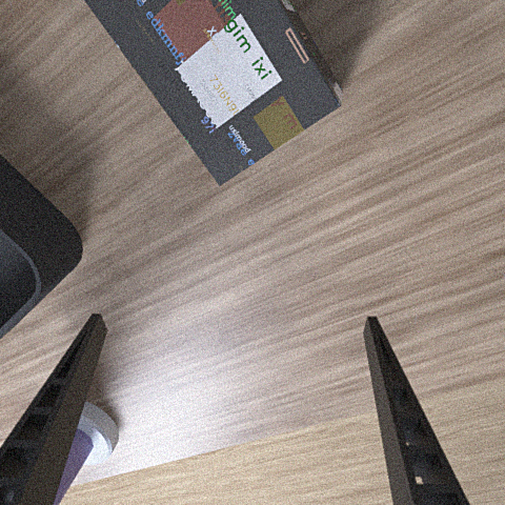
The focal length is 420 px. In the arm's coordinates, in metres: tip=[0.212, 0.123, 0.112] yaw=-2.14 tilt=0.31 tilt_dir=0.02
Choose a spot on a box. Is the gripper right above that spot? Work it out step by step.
Box: at (225, 73)
Going straight down, the gripper lands at: (303, 153)
Offset right in the picture ≈ -0.037 m
Offset up in the picture ≈ 0.058 m
Picture right, in the arm's axes = (cos(yaw), sin(yaw)) = (cos(-2.14), sin(-2.14)) = (-0.539, -0.842)
Picture up, in the arm's axes = (-sin(yaw), cos(yaw)) = (0.842, -0.539)
Move = offset right × picture right + offset up × picture up = -0.037 × (-0.539, -0.842) + 0.058 × (0.842, -0.539) = (0.069, 0.000) m
Goal = tip + move = (0.212, 0.123) + (0.069, 0.000) = (0.281, 0.123) m
Length of the move = √(0.069² + 0.000²) = 0.069 m
Lined up (within 0.02 m)? 0.069 ≥ 0.02, so no
